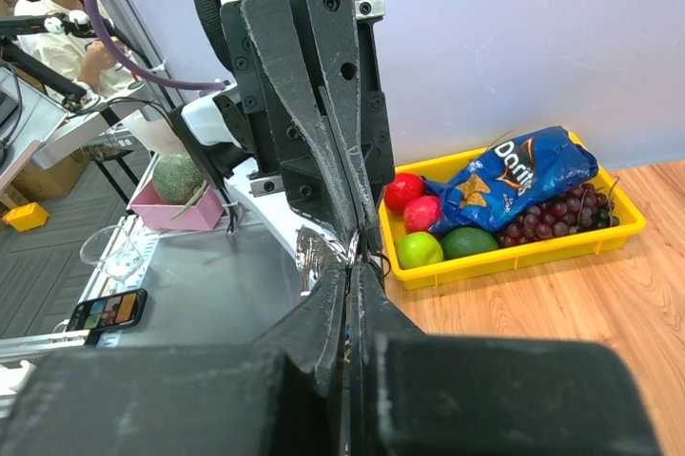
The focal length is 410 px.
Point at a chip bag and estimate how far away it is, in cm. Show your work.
Pixel: (527, 170)
Endpoints: (442, 216), (581, 143)
Size in pixels = √((581 − 442)² + (216 − 143)²) = 157 px
Actual size ≈ 23.4 cm
Distance = focal length × actual size ÷ size in pixels = 410 × 23.4 ÷ 157 = 61.1 cm
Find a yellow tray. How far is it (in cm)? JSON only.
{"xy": [605, 239], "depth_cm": 58.0}
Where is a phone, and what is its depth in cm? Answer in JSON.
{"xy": [112, 313], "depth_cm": 73.0}
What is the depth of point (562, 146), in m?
0.62
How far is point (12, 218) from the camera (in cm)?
239.6
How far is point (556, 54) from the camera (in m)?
0.64
